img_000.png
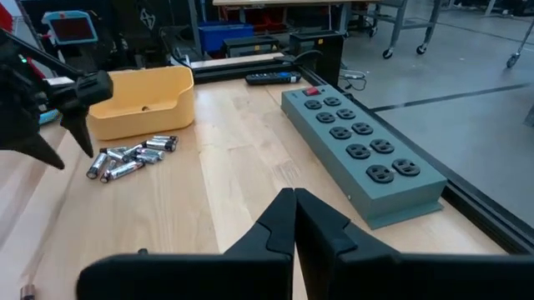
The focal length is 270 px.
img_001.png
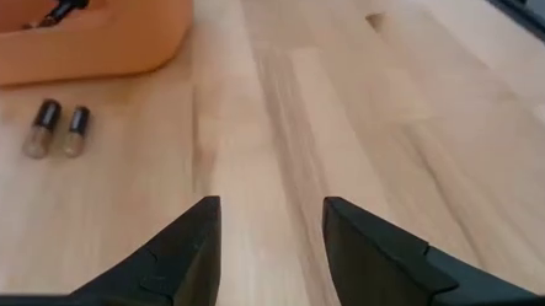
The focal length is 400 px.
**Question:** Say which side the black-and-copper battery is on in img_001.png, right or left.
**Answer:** Left.

